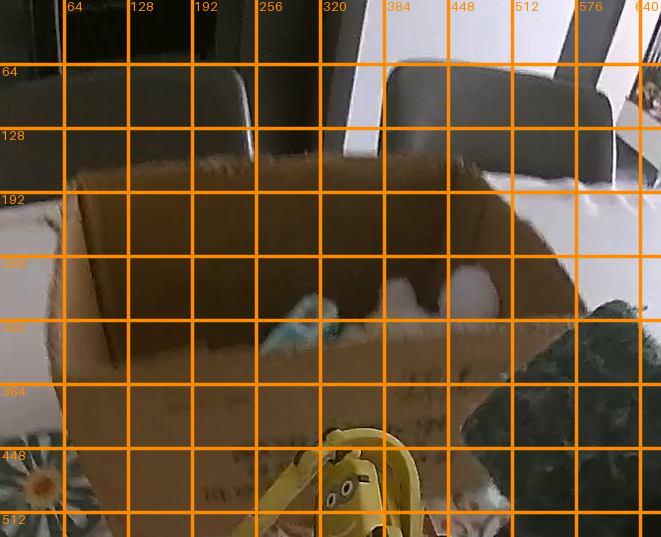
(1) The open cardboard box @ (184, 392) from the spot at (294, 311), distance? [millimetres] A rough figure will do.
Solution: 157mm
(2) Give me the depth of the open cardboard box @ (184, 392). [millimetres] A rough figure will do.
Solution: 204mm
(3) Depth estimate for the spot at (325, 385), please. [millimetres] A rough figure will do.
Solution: 222mm
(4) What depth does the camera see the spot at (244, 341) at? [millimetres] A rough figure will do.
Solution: 393mm
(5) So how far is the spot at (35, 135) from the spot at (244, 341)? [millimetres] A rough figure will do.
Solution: 345mm
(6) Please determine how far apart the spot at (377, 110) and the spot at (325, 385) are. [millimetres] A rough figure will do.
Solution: 1378mm
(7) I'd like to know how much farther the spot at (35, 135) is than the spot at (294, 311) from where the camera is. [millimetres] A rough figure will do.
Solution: 176mm
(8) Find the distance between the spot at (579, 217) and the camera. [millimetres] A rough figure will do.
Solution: 644mm
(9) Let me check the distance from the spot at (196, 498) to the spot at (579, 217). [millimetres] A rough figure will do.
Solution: 561mm
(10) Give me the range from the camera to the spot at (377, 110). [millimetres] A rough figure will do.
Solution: 1509mm
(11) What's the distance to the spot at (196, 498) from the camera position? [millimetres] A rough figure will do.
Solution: 253mm
